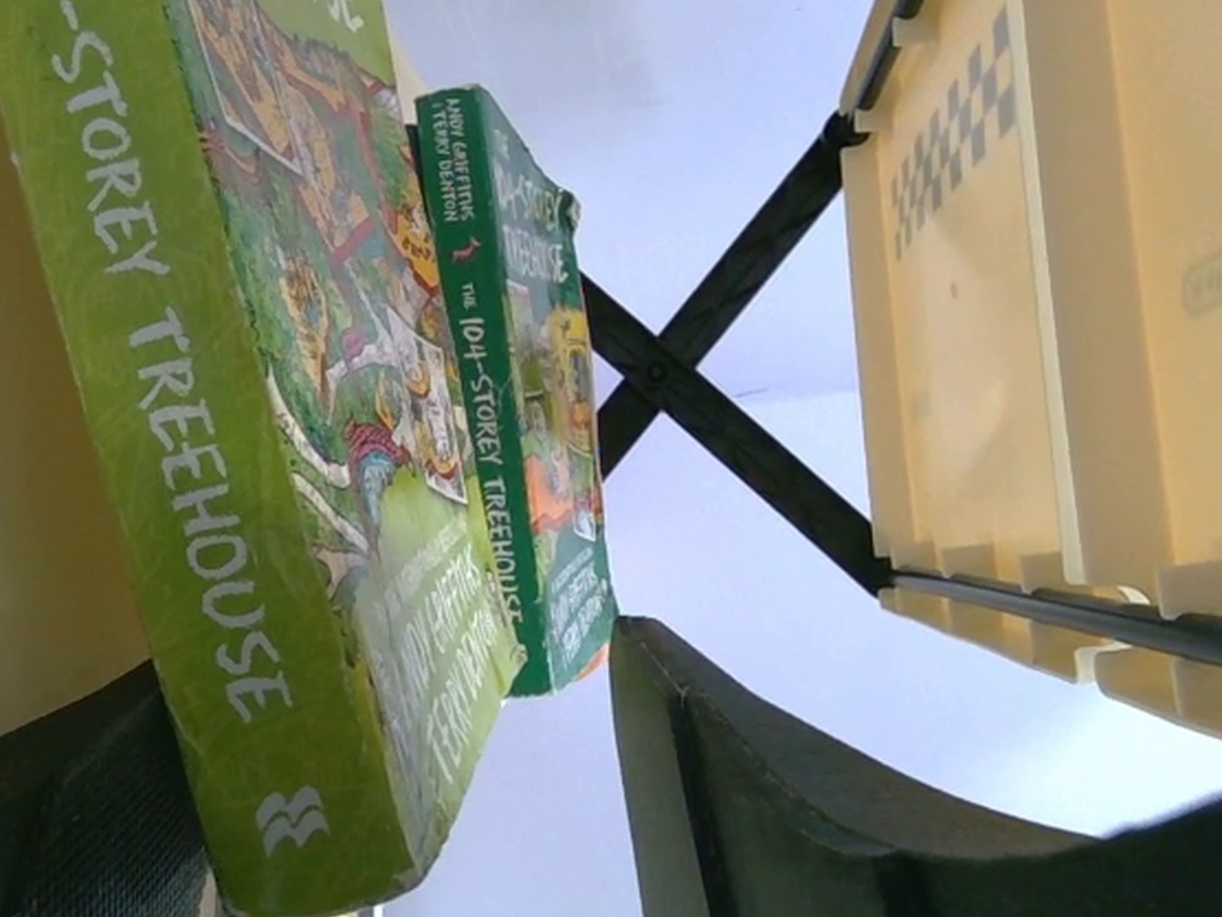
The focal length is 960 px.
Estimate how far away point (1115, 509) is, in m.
0.222
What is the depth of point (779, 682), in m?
0.986
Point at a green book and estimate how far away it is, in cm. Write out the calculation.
Pixel: (506, 216)
Edges: (482, 90), (586, 672)
Span in pixels = √((586 − 482)² + (672 − 90)²) = 591 px
True span ≈ 20.5 cm
Depth = focal length × true span ÷ span in pixels = 960 × 20.5 ÷ 591 = 33.3 cm
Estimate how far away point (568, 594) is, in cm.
34.5
